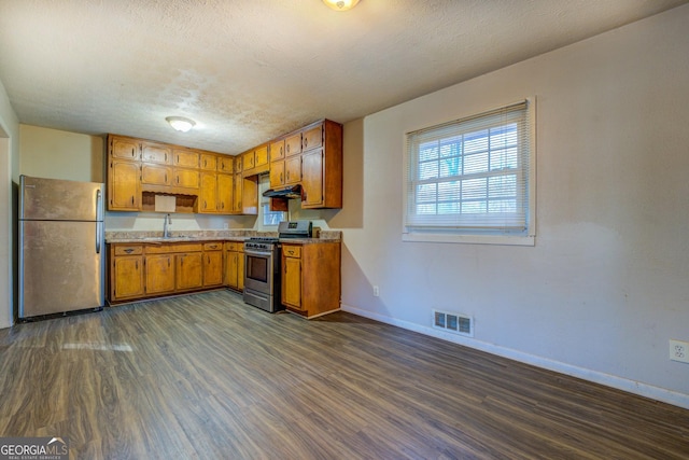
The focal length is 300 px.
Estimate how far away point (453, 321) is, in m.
2.918
